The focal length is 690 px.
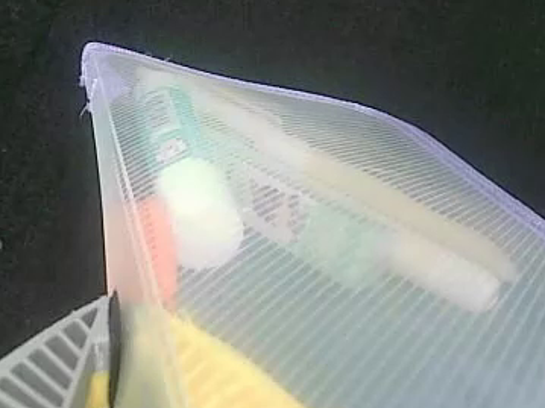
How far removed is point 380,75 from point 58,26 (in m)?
0.125

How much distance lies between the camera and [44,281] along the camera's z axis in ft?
0.806

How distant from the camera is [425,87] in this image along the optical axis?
28.6 centimetres

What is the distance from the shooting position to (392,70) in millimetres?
282

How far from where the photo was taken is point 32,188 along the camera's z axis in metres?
0.244

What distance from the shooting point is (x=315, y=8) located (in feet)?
0.893

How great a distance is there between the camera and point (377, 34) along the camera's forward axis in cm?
27.9

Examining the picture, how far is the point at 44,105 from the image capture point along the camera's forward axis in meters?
0.245

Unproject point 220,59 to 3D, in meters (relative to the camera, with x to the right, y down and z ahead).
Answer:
(-0.020, -0.055, 0.262)

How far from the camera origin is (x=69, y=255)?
24.8 centimetres

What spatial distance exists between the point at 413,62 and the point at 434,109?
0.068 feet

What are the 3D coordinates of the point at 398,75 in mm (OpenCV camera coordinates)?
(49, -51, 283)

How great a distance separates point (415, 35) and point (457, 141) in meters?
0.046

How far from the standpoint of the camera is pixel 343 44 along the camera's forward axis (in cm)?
27.6

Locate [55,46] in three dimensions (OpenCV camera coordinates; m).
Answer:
(-0.079, -0.058, 0.245)
